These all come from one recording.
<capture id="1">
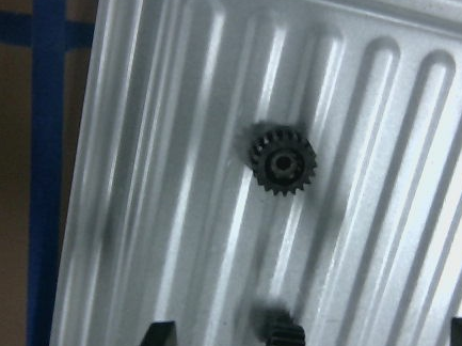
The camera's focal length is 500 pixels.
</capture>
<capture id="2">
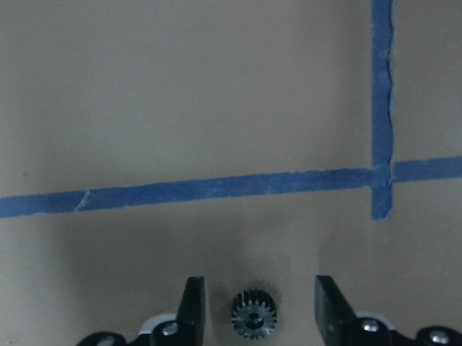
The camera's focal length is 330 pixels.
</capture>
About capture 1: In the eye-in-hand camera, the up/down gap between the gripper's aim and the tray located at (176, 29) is 10 cm up.
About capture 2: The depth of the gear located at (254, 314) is 17 cm.
